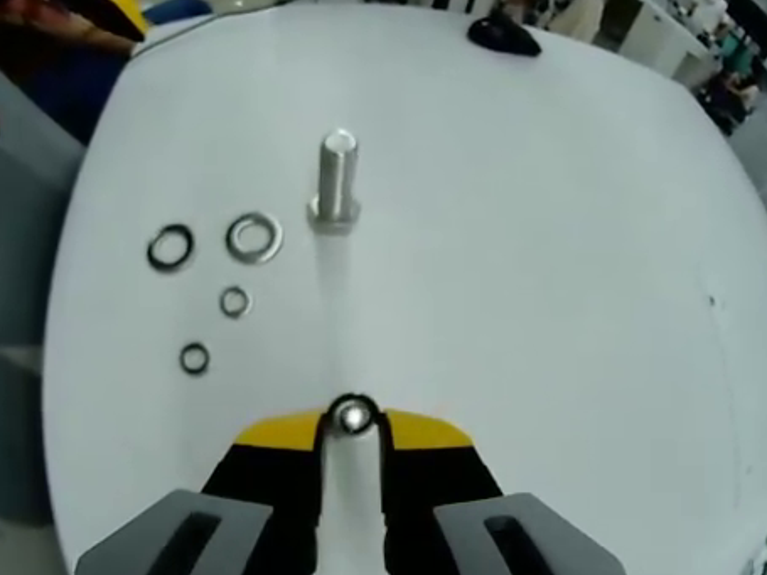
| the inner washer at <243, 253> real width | 0.04m |
